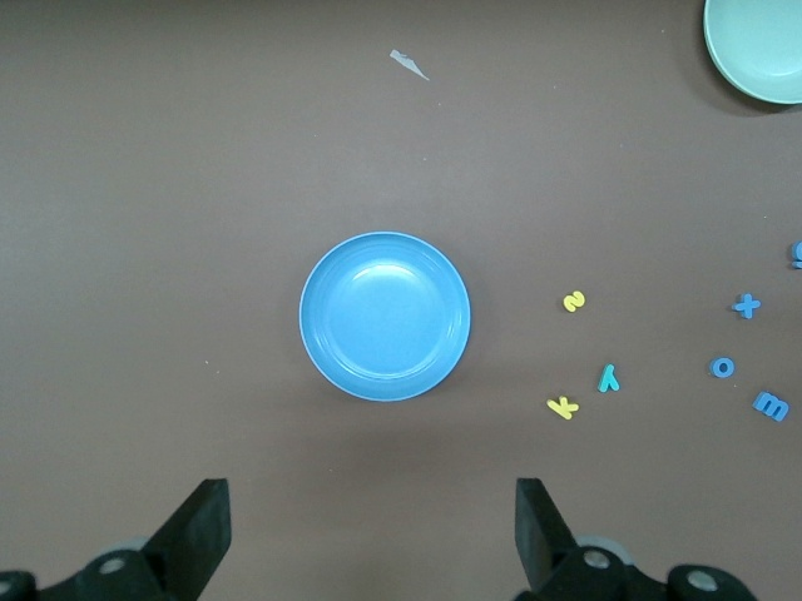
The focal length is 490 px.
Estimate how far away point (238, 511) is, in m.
0.608
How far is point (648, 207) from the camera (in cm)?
57.2
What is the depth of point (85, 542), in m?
0.614
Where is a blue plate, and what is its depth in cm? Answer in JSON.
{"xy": [385, 307], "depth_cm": 57.9}
